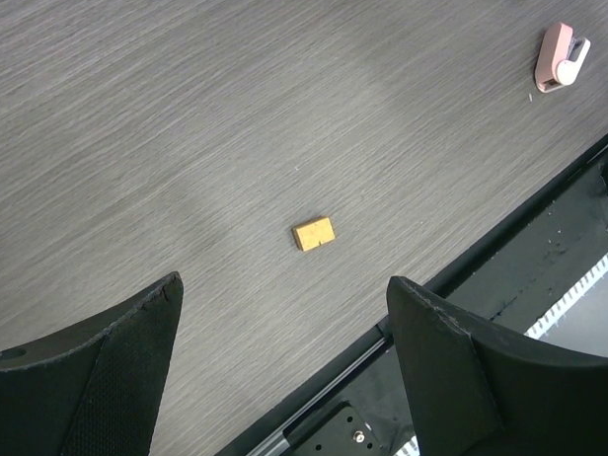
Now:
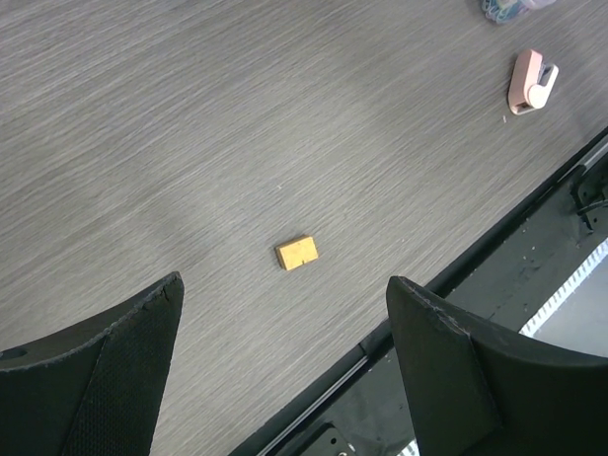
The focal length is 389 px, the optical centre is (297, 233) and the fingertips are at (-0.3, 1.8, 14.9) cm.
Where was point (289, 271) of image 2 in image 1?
[306, 252]
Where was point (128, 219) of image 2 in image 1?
[150, 200]
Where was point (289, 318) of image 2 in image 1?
[306, 298]
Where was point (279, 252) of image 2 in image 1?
[296, 233]
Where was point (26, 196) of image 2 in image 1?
[54, 178]
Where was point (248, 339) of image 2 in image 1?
[266, 317]
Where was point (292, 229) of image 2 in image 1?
[310, 210]
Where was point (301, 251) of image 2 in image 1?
[318, 232]
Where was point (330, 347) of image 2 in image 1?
[347, 328]
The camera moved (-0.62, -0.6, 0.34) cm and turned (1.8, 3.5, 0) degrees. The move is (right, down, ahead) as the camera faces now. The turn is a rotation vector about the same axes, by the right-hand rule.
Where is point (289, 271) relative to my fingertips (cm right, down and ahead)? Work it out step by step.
Match in image 1: (306, 252)
Lens distortion: small
Corrected for the turn = (306, 252) rotated by (-1.8, -3.5, 0) degrees = (282, 264)
Disparity in x = 282 − 289 = -7 px, too small to triangulate
Estimated depth ≈ 35.6 cm
Right of the camera = (x − centre x) × depth ÷ focal length = (289 − 297) × 35.6 ÷ 389 = -0.7 cm
Down from the camera = (y − centre y) × depth ÷ focal length = (271 − 233) × 35.6 ÷ 389 = 3.5 cm
Offset = (right, down, depth) − fingertips = (-0.7, 3.5, 35.6) − (-0.3, 1.8, 14.9) = (-0.4, 1.7, 20.7) cm
Is that point where the fingertips would close? no
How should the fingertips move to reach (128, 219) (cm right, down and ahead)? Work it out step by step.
Match in image 1: (150, 200)
Lens distortion: small
Corrected for the turn = (150, 200) rotated by (-1.8, -3.5, 0) degrees = (123, 212)
Disparity in y = 212 − 219 = -7 px, too small to triangulate
Estimated depth ≈ 30.4 cm
Right of the camera = (x − centre x) × depth ÷ focal length = (128 − 297) × 30.4 ÷ 389 = -13.2 cm
Down from the camera = (y − centre y) × depth ÷ focal length = (219 − 233) × 30.4 ÷ 389 = -1.1 cm
Offset = (right, down, depth) − fingertips = (-13.2, -1.1, 30.4) − (-0.3, 1.8, 14.9) = (-12.9, -2.9, 15.5) cm
Is that point where the fingertips would close? no
